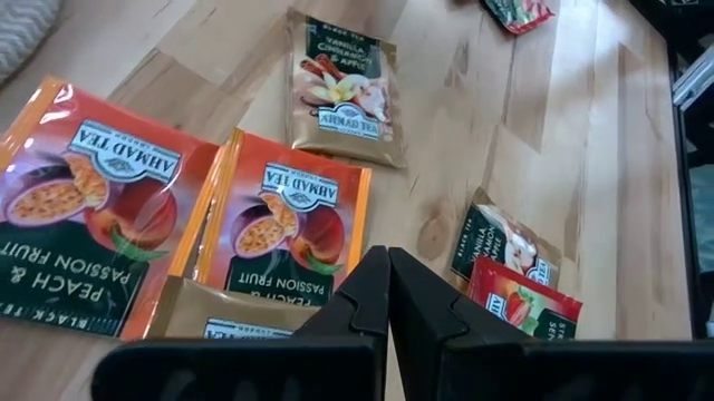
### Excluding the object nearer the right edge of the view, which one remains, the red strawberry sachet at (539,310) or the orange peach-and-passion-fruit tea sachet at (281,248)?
the orange peach-and-passion-fruit tea sachet

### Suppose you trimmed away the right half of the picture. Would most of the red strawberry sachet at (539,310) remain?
no

